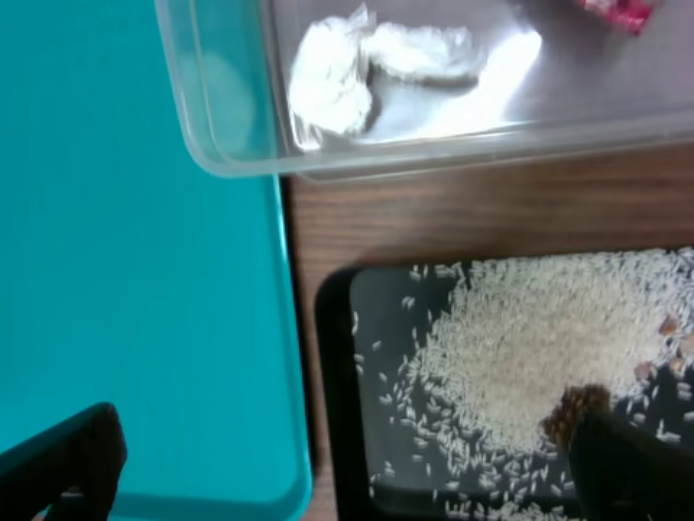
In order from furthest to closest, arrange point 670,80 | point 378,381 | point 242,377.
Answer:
point 242,377 > point 378,381 > point 670,80

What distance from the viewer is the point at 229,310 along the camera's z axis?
313 millimetres

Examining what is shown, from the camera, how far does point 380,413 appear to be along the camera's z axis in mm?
300

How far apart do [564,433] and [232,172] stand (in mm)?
229

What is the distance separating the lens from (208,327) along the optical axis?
1.048ft

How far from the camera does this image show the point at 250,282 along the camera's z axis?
0.306 m

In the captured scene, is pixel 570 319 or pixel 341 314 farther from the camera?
pixel 341 314

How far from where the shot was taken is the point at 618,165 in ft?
0.809

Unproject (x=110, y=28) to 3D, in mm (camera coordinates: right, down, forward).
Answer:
(-153, -150, 299)

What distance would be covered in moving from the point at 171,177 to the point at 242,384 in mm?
147

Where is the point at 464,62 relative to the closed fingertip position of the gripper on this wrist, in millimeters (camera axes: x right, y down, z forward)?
(57, -129, 130)

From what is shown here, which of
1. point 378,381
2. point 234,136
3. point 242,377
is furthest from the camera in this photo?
point 242,377

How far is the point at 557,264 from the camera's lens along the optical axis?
10.16 inches

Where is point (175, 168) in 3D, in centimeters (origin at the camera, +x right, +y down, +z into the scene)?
(-11.2, -6.0, 30.5)

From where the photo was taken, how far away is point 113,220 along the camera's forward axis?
12.72 inches

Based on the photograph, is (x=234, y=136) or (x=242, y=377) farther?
(x=242, y=377)

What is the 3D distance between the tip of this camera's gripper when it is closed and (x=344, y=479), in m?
0.226

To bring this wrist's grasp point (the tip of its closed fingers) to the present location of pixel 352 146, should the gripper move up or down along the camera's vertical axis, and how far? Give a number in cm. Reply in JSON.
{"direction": "up", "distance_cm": 9.8}

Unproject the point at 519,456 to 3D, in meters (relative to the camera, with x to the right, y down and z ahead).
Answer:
(0.104, 0.119, 0.283)

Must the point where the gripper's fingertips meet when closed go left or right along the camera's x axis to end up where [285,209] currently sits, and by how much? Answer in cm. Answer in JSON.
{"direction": "left", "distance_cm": 3.8}

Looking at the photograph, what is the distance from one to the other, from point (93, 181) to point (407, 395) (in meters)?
0.256

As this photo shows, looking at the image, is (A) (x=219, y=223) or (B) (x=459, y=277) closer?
(B) (x=459, y=277)

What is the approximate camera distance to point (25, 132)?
32.8 cm

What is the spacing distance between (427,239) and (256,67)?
13.9 cm

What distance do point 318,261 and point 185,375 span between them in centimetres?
13.1

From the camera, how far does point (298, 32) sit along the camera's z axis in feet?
0.879

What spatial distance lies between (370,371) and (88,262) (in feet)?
0.705
